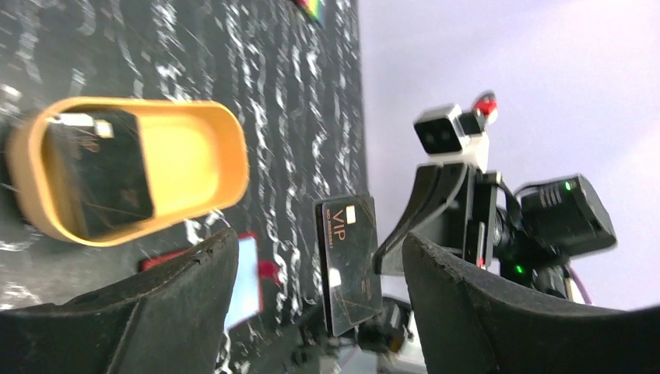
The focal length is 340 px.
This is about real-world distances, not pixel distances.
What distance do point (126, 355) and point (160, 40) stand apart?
1.096ft

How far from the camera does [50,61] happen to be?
0.791 ft

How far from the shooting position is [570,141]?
2.118 feet

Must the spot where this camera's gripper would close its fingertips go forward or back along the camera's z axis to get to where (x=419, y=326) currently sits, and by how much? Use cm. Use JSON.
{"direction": "back", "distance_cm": 2.8}

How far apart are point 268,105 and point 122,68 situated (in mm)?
208

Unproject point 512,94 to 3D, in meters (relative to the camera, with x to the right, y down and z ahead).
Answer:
(0.384, -0.195, 0.680)

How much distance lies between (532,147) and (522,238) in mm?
433

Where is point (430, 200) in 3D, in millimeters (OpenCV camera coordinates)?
(90, 9, 286)

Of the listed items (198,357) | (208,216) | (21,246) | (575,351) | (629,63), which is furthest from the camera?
(629,63)

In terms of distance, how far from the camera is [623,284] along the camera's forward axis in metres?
0.638

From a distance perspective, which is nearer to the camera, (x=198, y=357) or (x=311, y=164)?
(x=198, y=357)

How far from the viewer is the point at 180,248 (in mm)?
338

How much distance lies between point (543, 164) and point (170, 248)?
69.4 centimetres

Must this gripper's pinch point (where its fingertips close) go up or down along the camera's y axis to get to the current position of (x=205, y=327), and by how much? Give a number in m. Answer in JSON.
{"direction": "down", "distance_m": 0.026}

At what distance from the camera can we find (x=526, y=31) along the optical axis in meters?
0.656

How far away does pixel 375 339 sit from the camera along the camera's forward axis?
1.753 feet

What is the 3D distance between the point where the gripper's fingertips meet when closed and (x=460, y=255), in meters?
0.177

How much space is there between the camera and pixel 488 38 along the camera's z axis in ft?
2.254

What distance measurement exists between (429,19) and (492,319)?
80.1cm

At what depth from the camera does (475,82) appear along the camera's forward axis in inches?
27.85

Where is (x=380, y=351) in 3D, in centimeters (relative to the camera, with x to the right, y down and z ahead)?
(9.1, 26.1, 54.2)

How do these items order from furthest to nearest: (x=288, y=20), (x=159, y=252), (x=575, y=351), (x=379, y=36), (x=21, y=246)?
(x=379, y=36), (x=288, y=20), (x=159, y=252), (x=21, y=246), (x=575, y=351)

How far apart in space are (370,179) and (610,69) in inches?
19.85

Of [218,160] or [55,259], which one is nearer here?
[55,259]

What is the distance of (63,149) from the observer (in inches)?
8.65

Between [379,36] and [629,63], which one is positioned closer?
[629,63]

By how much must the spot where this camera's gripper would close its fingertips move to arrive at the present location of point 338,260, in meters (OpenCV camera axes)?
(0.012, 0.028, 0.069)
